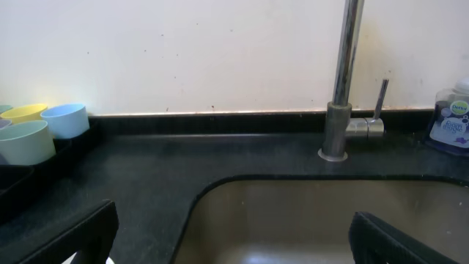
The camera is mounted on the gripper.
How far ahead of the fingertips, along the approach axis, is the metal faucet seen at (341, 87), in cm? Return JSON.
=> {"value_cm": 31.4}
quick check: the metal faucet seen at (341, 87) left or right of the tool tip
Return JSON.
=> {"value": "right"}
